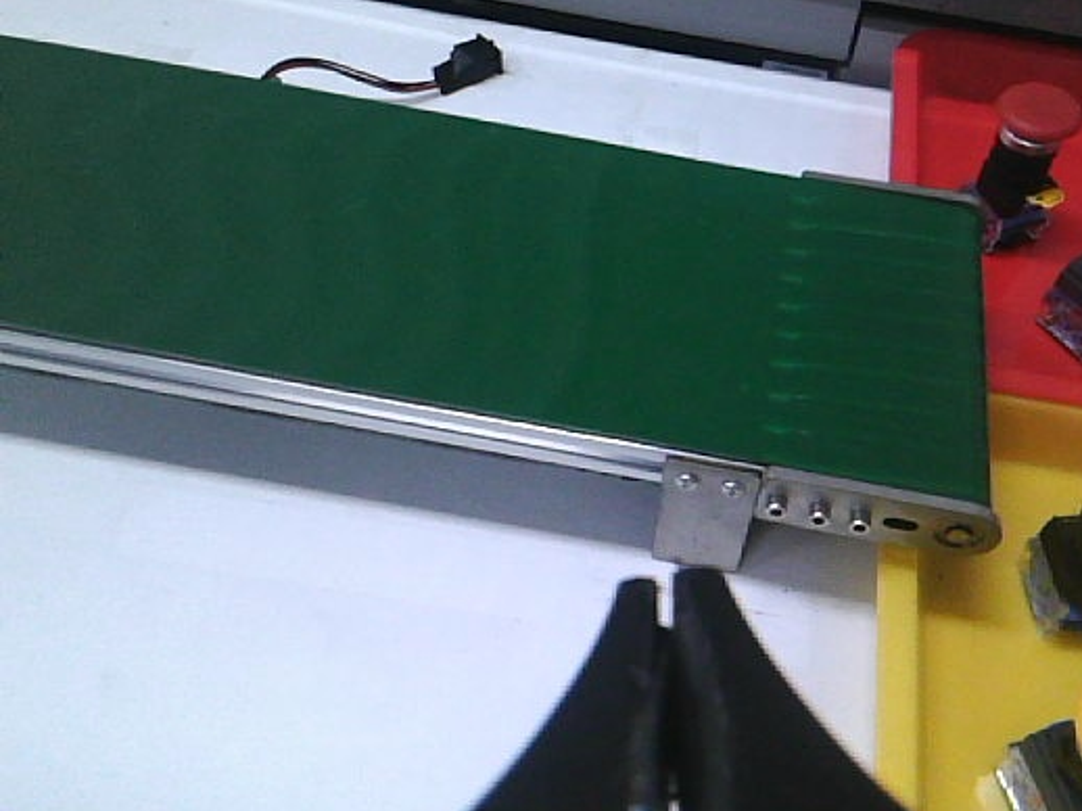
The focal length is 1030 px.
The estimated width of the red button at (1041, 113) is 3.6 cm.
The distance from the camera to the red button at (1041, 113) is 46.2 cm.
